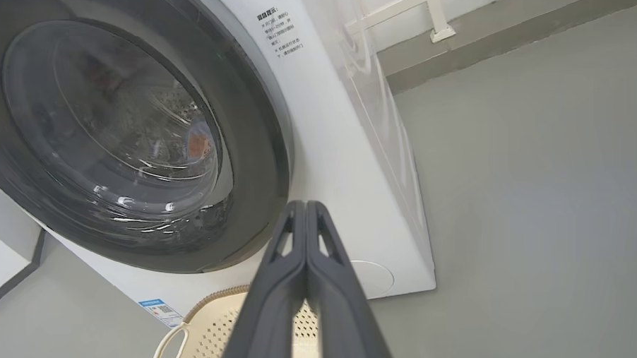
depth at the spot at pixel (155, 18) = 29 centimetres
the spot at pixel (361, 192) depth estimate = 45 centimetres
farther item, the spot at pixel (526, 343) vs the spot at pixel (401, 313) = the spot at pixel (401, 313)
